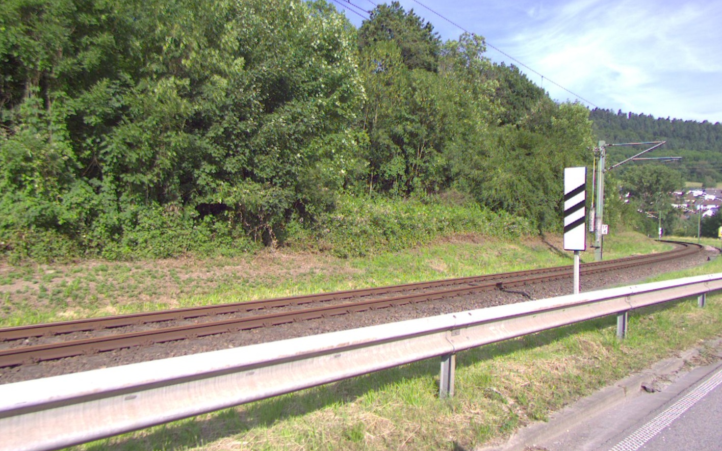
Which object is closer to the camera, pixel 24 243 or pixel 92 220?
pixel 24 243

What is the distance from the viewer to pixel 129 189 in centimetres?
1608

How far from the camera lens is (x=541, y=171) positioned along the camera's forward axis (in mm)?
44672

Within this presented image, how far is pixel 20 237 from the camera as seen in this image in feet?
42.3

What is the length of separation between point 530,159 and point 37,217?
139 ft

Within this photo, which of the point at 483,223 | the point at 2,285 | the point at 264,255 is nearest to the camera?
the point at 2,285

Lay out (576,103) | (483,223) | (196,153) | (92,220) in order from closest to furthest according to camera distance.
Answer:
(92,220)
(196,153)
(483,223)
(576,103)

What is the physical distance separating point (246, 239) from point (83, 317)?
340 inches

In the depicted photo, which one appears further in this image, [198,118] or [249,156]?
[198,118]

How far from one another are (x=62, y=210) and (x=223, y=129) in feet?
22.2

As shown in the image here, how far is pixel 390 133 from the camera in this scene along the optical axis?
48.1 metres

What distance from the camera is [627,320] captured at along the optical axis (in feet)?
25.9

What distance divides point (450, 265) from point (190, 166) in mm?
13024

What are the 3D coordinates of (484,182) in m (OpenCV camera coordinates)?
(10.57, -3.56, 45.08)

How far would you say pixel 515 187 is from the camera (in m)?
43.3

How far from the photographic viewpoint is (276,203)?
57.9 feet

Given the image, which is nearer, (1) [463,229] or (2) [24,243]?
(2) [24,243]

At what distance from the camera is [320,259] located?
66.7ft

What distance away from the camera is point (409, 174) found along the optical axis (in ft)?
157

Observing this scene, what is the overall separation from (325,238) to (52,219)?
36.8 feet

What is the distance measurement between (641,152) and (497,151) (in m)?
15.4

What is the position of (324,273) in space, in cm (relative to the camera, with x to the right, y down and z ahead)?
(-134, 166, 1789)

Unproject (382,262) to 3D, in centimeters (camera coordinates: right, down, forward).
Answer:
(93, 158, 2252)
